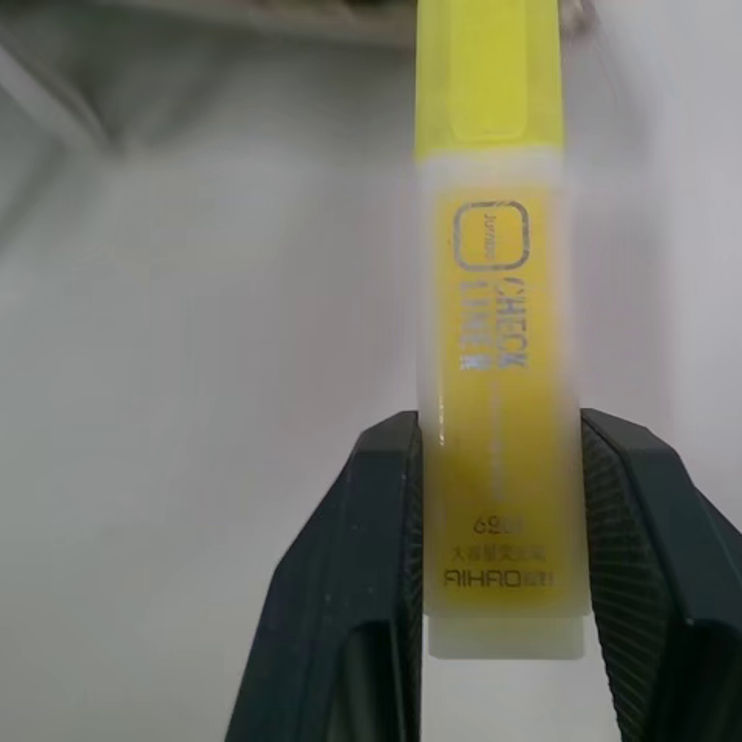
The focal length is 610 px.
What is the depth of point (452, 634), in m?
0.085
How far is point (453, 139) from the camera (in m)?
0.095
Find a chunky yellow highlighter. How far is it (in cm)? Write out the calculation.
Pixel: (496, 309)
Endpoints: (425, 331), (564, 328)
Apparent span = sqrt((564 - 425)^2 + (331 - 328)^2) = 139 px
Real span ≈ 2.0 cm
Depth = focal length * real span / apparent span = 610 * 2.0 / 139 = 8.8 cm
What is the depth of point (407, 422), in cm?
8.6
